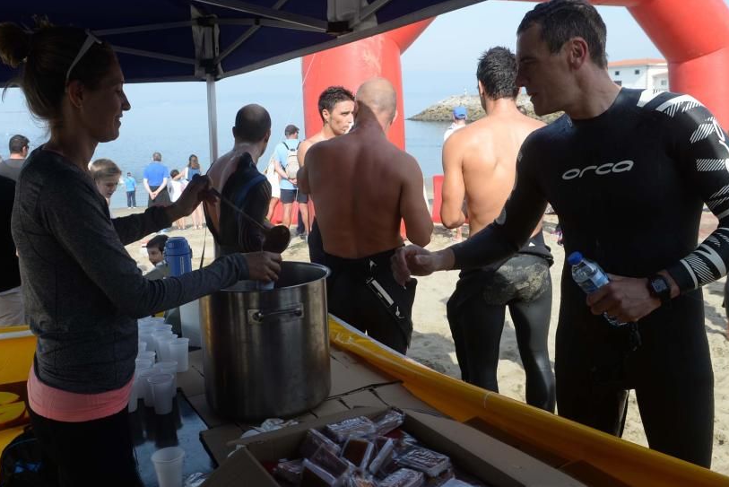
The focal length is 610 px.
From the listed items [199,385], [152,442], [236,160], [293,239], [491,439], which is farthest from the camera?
[293,239]

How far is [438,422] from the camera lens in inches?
50.7

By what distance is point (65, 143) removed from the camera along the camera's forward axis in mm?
1353

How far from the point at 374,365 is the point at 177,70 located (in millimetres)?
2649

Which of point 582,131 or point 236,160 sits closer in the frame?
point 582,131

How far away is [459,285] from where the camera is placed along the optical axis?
3.05m

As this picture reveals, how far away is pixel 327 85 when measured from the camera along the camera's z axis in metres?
7.36

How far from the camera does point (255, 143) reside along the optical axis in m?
3.49

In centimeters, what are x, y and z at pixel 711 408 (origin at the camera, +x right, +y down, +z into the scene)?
(94, 45, 167)

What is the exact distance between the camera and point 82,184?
127cm

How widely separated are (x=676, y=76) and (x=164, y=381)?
8.87m

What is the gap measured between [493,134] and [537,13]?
4.86ft

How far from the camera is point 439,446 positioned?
3.92 feet

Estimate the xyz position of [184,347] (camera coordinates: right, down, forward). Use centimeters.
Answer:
(-59, 34, 204)

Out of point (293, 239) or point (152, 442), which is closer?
point (152, 442)

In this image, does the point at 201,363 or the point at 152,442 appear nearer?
the point at 152,442

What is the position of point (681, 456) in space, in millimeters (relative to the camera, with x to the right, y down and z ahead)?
(857, 577, 1671)

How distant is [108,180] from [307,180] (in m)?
1.42

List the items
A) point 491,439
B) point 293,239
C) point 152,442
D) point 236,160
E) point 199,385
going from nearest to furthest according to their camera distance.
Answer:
point 491,439, point 152,442, point 199,385, point 236,160, point 293,239

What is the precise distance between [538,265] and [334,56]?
493 cm

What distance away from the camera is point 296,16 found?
2496mm

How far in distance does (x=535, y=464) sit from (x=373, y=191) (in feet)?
6.36

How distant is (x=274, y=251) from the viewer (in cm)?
173
